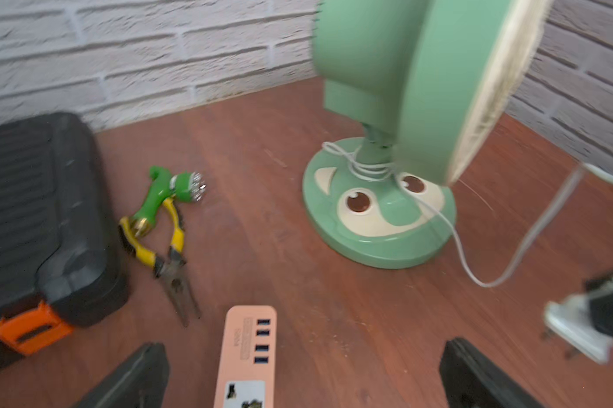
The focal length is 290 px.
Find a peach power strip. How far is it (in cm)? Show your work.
Pixel: (244, 398)
Edges: (218, 370), (274, 373)
Size in pixels = √((274 − 218)² + (373 − 370)²) = 56 px
Actual size ≈ 4.7 cm
Depth = focal length × actual size / size in pixels = 290 × 4.7 / 56 = 24.3 cm
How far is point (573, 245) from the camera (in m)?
0.40
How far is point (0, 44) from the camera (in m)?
0.39
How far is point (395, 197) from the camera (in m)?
0.39
